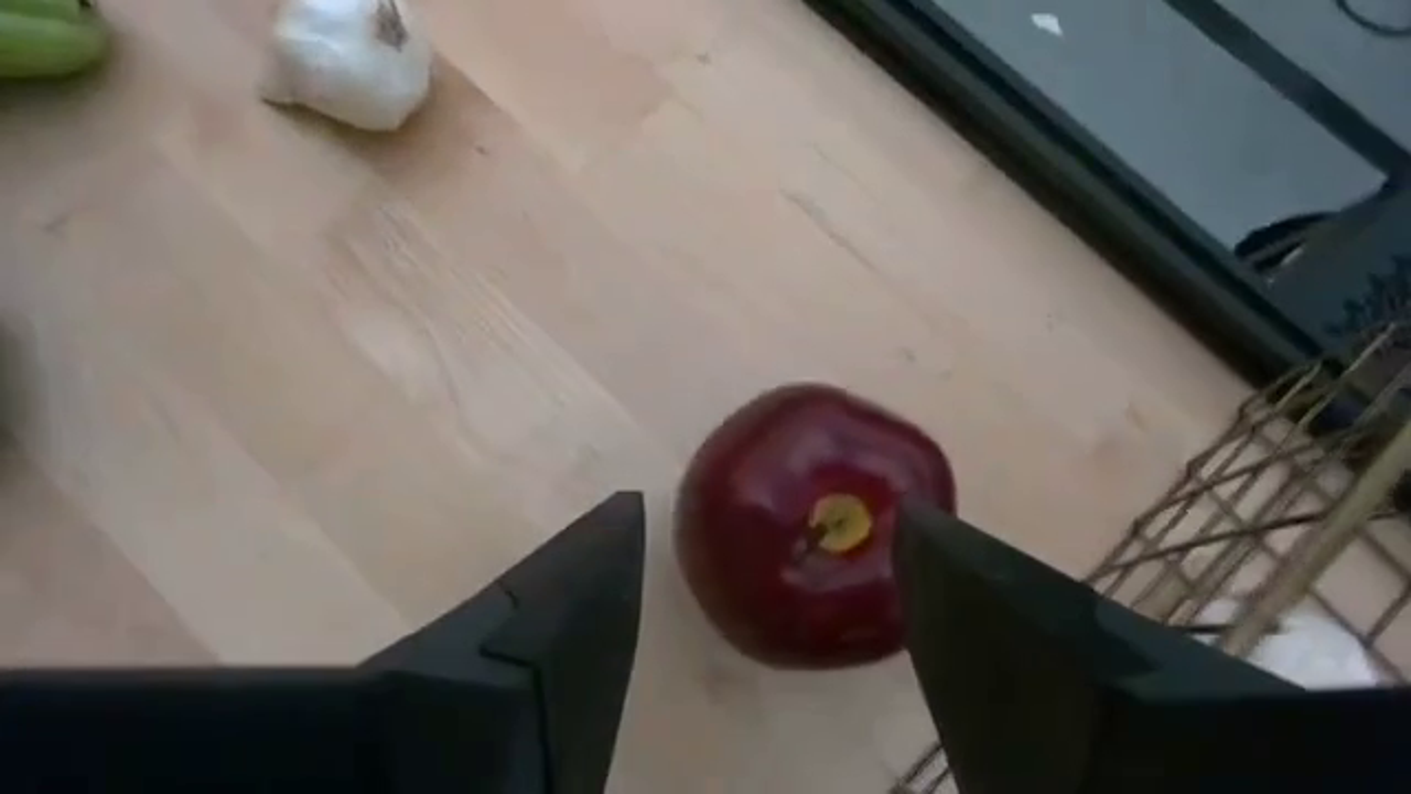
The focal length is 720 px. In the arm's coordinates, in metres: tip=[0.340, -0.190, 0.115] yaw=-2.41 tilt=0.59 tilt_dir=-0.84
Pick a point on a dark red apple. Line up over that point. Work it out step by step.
Dark red apple: at (805, 470)
Spot straight below the gripper: (758, 538)
Offset right in the image ≈ 0.011 m
Offset up in the image ≈ 0.015 m
Image right, in the arm's axes = (cos(yaw), sin(yaw)) = (cos(-2.41), sin(-2.41)) = (-0.744, -0.668)
Image up, in the arm's axes = (-sin(yaw), cos(yaw)) = (0.668, -0.744)
Move = offset right * image right + offset up * image up = 0.011 * (-0.744, -0.668) + 0.015 * (0.668, -0.744) = (0.002, -0.019) m
Goal = tip + move = (0.340, -0.190) + (0.002, -0.019) = (0.342, -0.209) m
Distance to move = sqrt(0.002^2 + (-0.019)^2) = 0.019 m
Lined up to begin with (within 0.02 m)? 0.019 < 0.02, so yes
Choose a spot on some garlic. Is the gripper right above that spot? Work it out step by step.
Garlic: at (349, 47)
Spot straight below the gripper: (758, 538)
Offset right in the image ≈ -0.123 m
Offset up in the image ≈ 0.147 m
Image right, in the arm's axes = (cos(yaw), sin(yaw)) = (cos(-2.41), sin(-2.41)) = (-0.744, -0.668)
Image up, in the arm's axes = (-sin(yaw), cos(yaw)) = (0.668, -0.744)
Move = offset right * image right + offset up * image up = -0.123 * (-0.744, -0.668) + 0.147 * (0.668, -0.744) = (0.190, -0.027) m
Goal = tip + move = (0.340, -0.190) + (0.190, -0.027) = (0.530, -0.217) m
Distance to move = sqrt(0.190^2 + (-0.027)^2) = 0.192 m
Lined up (within 0.02 m)? 0.192 >= 0.02, so no
